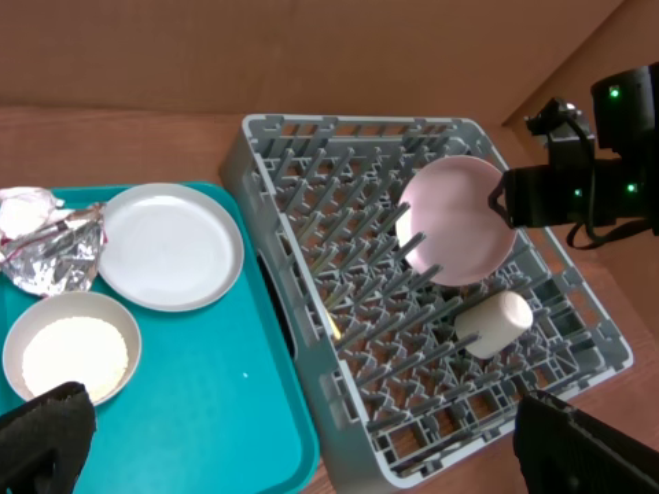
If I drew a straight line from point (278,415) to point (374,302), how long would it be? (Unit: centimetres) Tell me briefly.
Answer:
It comes to 22 centimetres.
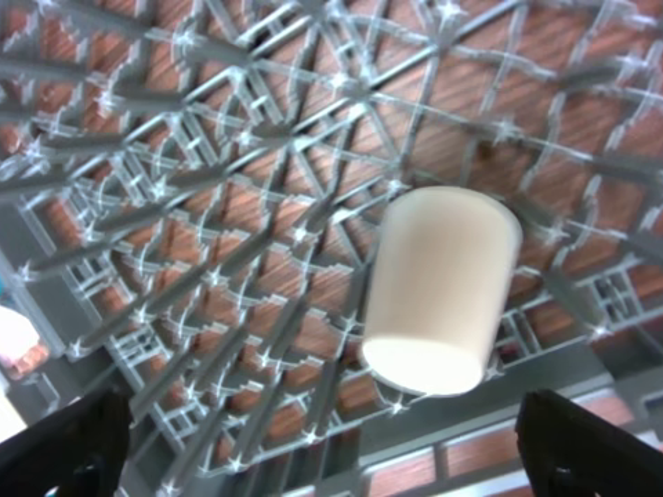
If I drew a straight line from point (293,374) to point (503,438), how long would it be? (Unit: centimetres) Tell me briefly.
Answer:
It comes to 15 centimetres.
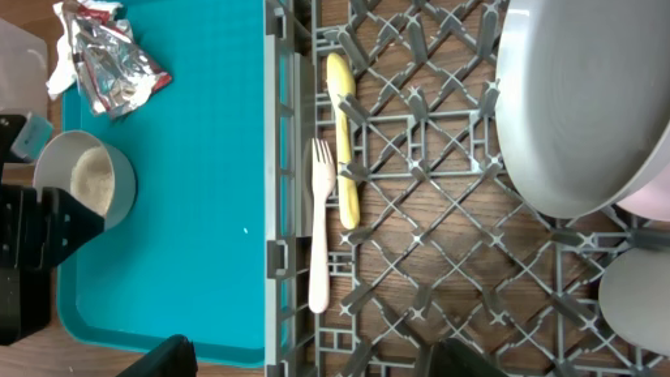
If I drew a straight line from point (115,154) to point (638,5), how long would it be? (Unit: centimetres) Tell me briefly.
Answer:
It comes to 46 centimetres.
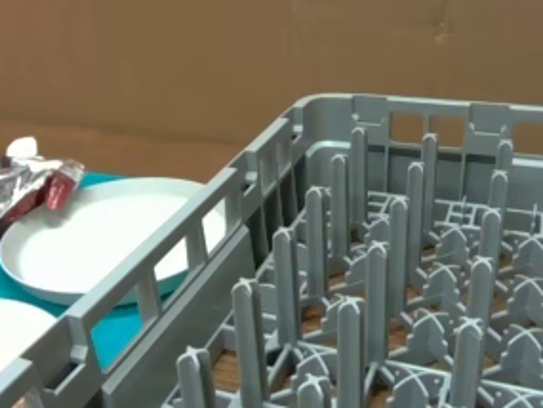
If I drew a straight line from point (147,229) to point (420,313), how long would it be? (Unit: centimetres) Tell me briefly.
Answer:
It comes to 25 centimetres.
